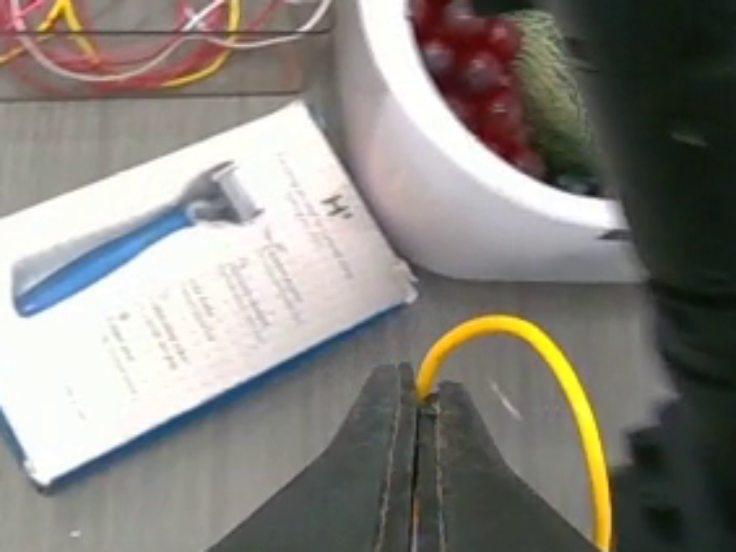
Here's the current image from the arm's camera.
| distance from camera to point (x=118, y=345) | 440 millimeters |
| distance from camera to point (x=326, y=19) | 560 millimeters |
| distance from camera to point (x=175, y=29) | 534 millimeters |
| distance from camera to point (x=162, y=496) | 456 millimeters |
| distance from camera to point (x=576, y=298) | 551 millimeters |
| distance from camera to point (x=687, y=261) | 145 millimeters |
